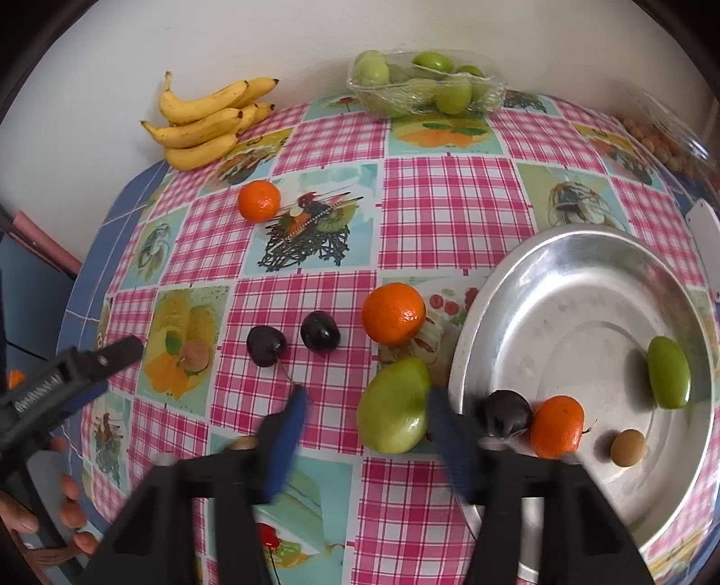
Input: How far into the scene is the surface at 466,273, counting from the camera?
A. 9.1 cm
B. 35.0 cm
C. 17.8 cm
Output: C. 17.8 cm
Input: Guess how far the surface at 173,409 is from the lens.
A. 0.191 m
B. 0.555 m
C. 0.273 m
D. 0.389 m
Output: A. 0.191 m
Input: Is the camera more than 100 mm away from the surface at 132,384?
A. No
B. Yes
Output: B. Yes
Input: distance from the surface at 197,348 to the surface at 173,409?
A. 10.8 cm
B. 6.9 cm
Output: B. 6.9 cm
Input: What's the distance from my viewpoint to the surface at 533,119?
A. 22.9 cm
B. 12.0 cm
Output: A. 22.9 cm
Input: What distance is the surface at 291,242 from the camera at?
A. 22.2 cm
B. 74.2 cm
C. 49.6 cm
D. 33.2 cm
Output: A. 22.2 cm
